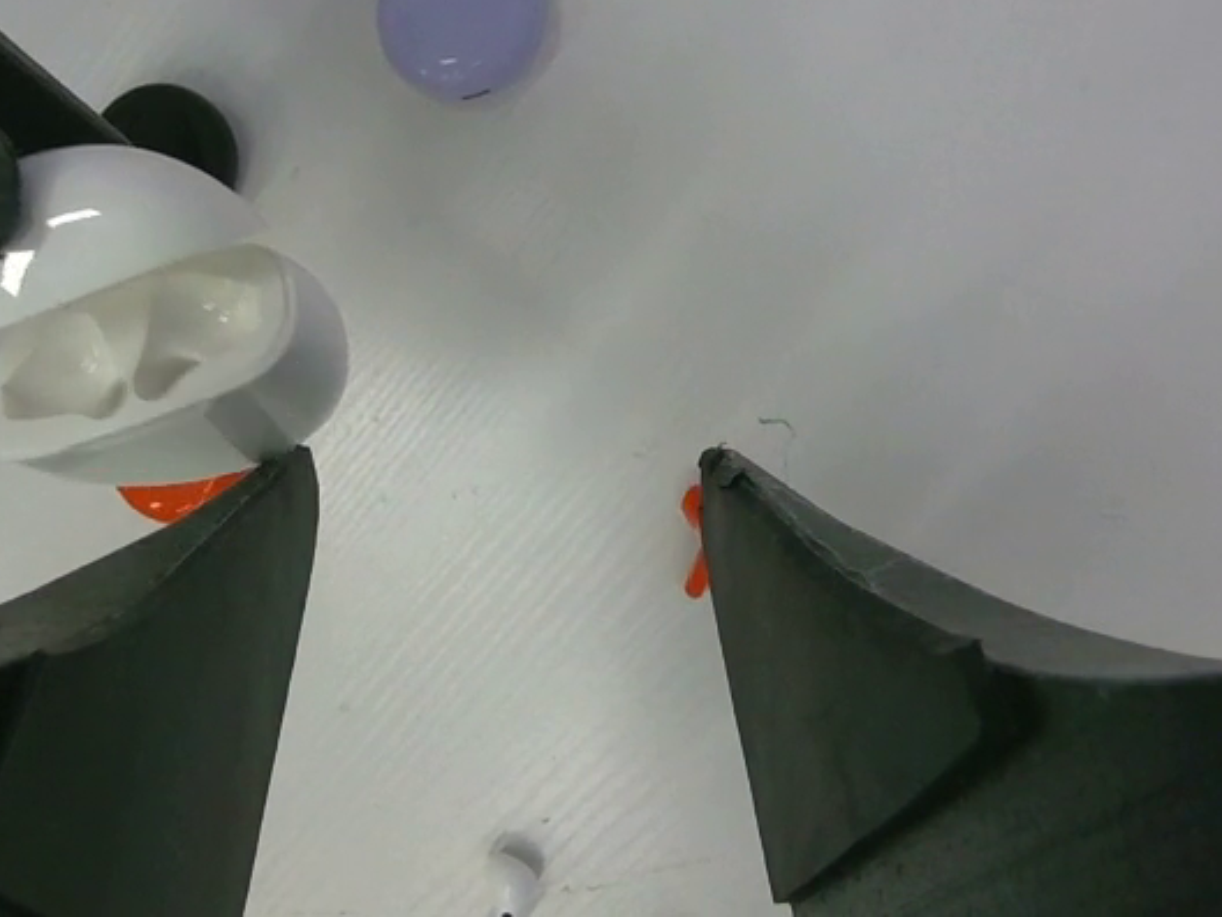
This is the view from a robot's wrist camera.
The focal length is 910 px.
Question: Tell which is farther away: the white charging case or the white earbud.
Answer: The white earbud

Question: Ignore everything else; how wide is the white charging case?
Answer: 45 mm

